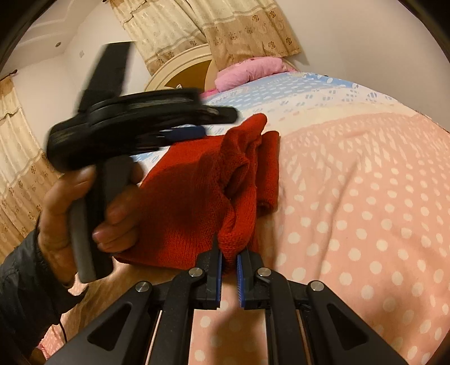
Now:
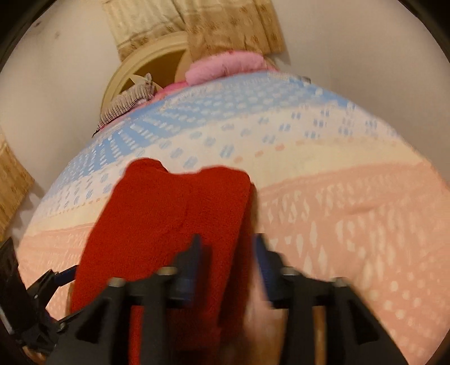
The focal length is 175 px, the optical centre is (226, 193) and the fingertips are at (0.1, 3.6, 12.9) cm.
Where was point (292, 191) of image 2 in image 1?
[306, 132]
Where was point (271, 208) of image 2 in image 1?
[292, 143]
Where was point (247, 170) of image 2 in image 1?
[274, 129]
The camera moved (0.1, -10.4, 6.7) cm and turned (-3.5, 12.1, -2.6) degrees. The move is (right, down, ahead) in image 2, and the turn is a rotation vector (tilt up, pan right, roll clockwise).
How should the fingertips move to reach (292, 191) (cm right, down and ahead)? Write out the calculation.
In image 1: (306, 132)
Lens distortion: too large to triangulate
Depth by eye ≈ 18.8 cm
Right of the camera ≈ 7.5 cm
Down from the camera ≈ -0.2 cm
Offset = (right, down, depth) - fingertips = (7.5, -0.2, 18.8) - (0.1, 3.6, 12.9) = (7.4, -3.8, 5.9) cm
Between the fingers? no
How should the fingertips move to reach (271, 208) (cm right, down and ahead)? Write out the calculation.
In image 1: (292, 143)
Lens distortion: too large to triangulate
Depth by eye ≈ 18.2 cm
Right of the camera = (x - centre x) * depth / focal length = (271 - 226) * 18.2 / 175 = 4.7 cm
Down from the camera = (y - centre y) * depth / focal length = (208 - 193) * 18.2 / 175 = 1.6 cm
Offset = (right, down, depth) - fingertips = (4.7, 1.6, 18.2) - (0.1, 3.6, 12.9) = (4.6, -2.0, 5.3) cm
Between the fingers? no
